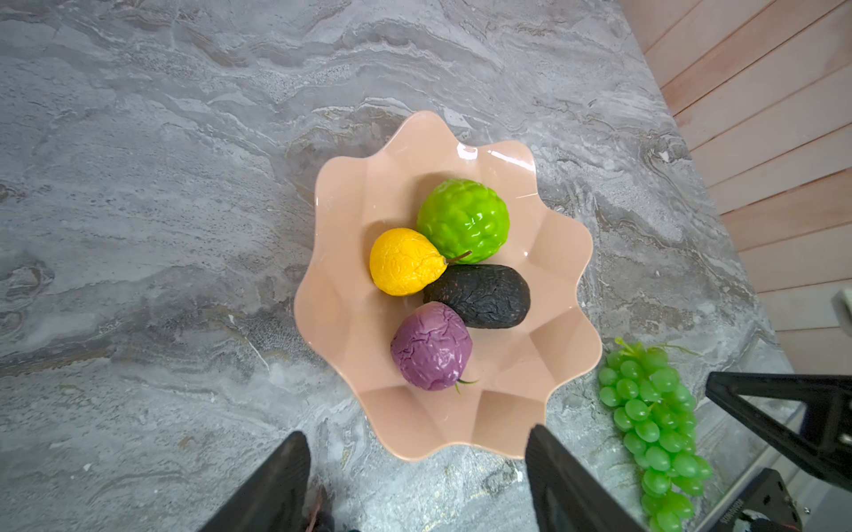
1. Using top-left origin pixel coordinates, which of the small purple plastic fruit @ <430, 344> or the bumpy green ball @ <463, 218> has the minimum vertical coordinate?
the bumpy green ball
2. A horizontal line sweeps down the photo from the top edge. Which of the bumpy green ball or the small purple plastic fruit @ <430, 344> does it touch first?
the bumpy green ball
